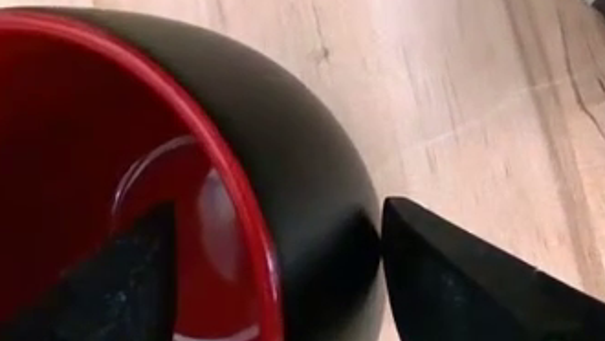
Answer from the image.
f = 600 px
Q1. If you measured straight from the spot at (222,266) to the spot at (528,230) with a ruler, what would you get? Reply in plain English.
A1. Looks like 8.5 centimetres.

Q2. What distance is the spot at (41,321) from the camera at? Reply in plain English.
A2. 6.1 centimetres or so.

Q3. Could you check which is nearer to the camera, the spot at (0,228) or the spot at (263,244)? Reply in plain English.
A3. The closer one is the spot at (263,244).

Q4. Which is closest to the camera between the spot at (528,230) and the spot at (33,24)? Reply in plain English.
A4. It's the spot at (33,24).

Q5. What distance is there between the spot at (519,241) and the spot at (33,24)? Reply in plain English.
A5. roughly 13.8 centimetres

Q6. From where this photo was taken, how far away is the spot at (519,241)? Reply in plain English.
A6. Its depth is about 17.2 centimetres.

